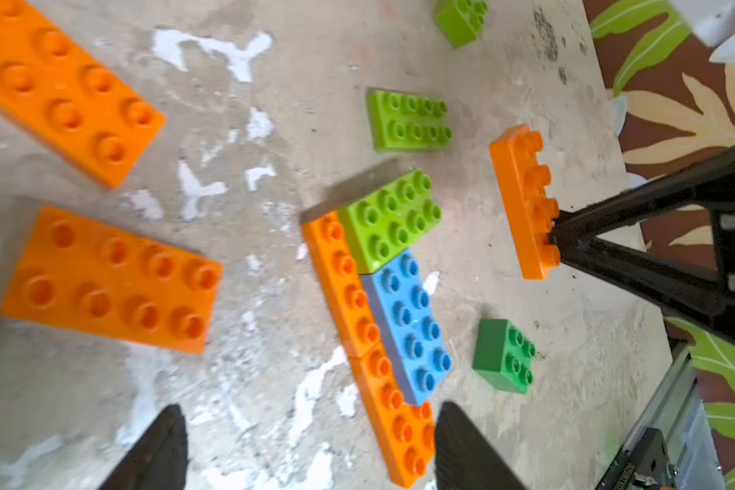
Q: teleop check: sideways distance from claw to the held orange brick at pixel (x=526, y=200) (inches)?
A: right by 3.8
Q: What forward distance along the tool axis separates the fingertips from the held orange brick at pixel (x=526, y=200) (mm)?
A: 111
